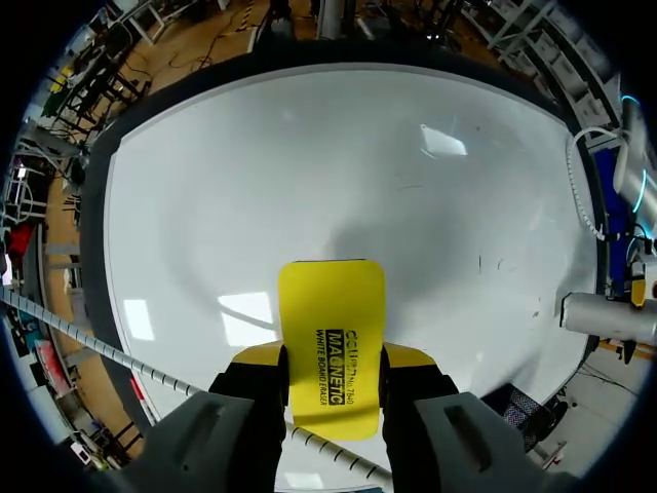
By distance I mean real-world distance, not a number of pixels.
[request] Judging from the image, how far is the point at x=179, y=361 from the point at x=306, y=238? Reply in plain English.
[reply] 7.8 in
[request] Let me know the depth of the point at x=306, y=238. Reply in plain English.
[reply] I'd say 7.0 in.
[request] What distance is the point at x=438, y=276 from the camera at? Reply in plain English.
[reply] 7.1 in from the camera.
